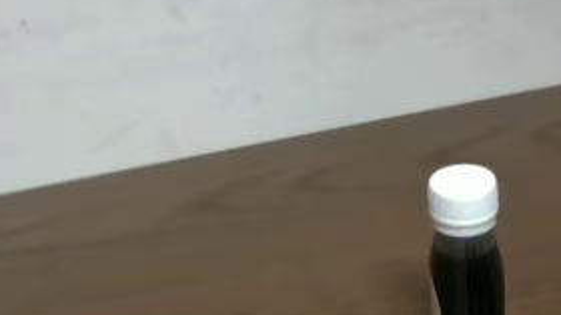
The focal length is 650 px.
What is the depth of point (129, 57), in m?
0.56
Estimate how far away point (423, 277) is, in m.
0.41
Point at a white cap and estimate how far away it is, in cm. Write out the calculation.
Position in the image: (463, 181)
Edges: (463, 165), (463, 235)
Span in pixels = 235 - 165 = 70 px
Physical span: about 3.1 cm
Distance = focal length * physical span / span in pixels = 650 * 3.1 / 70 = 28.8 cm
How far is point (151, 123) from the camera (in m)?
0.60
